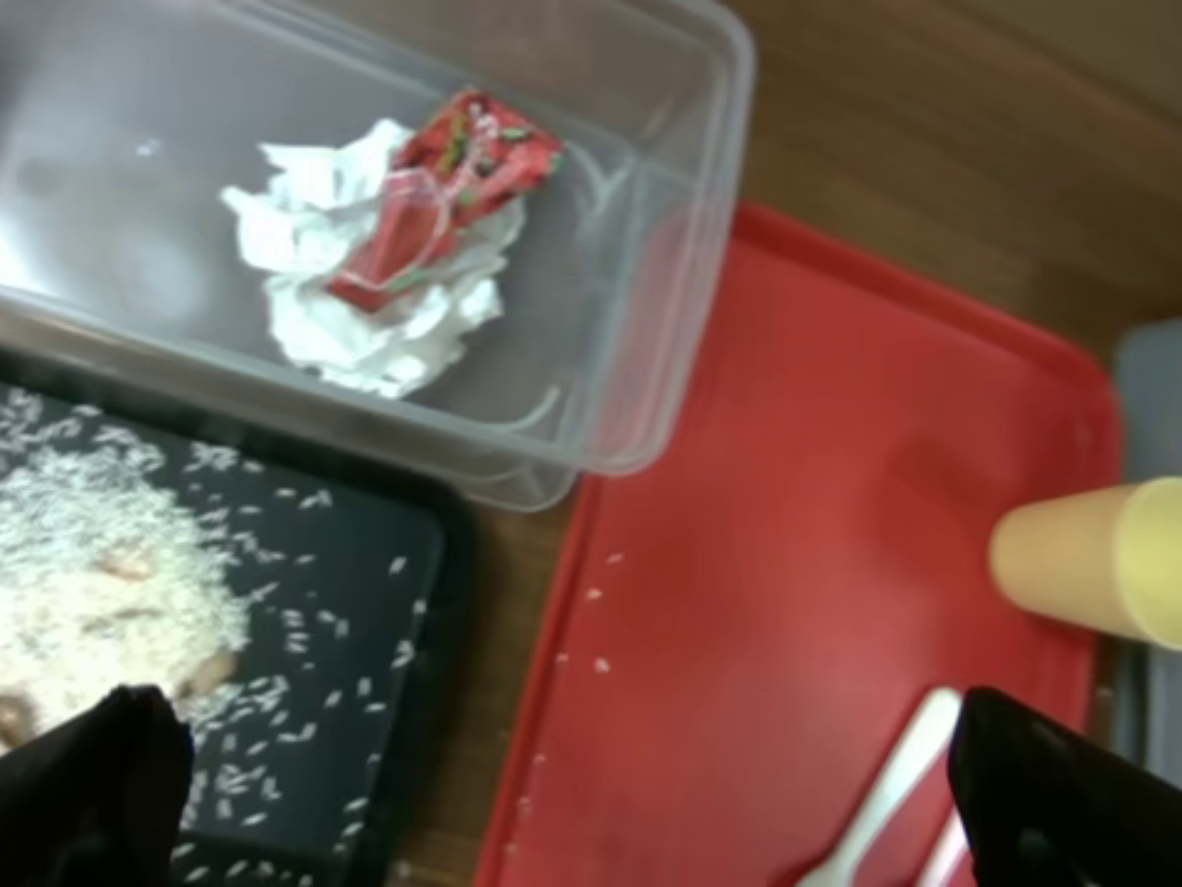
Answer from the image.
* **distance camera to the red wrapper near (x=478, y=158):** 0.35 metres
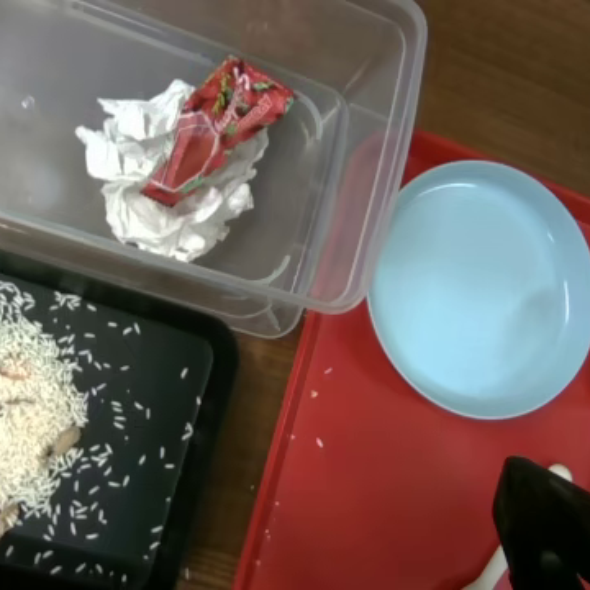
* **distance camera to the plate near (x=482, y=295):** 0.39 metres
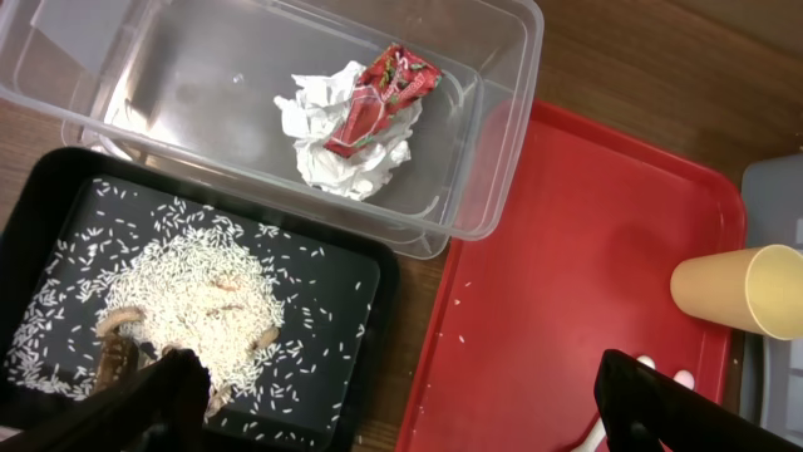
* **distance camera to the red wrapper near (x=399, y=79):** 0.35 metres
